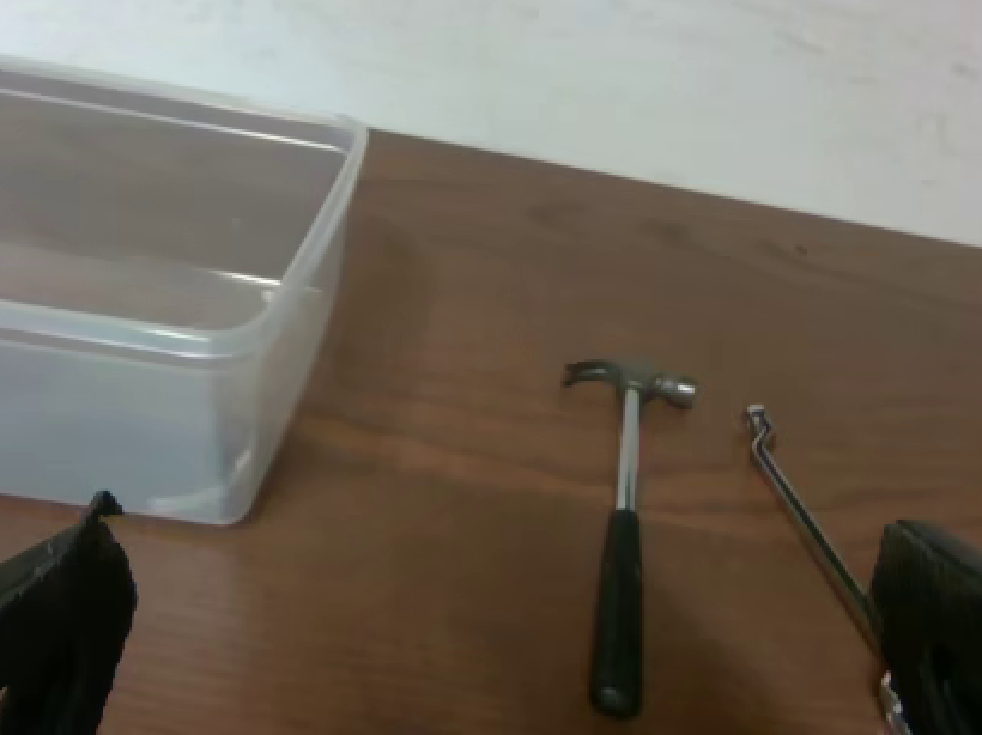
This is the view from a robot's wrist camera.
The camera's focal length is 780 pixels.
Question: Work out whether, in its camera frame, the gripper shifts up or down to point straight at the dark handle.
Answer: down

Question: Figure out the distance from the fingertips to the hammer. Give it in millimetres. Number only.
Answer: 315

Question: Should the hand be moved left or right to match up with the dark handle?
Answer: right

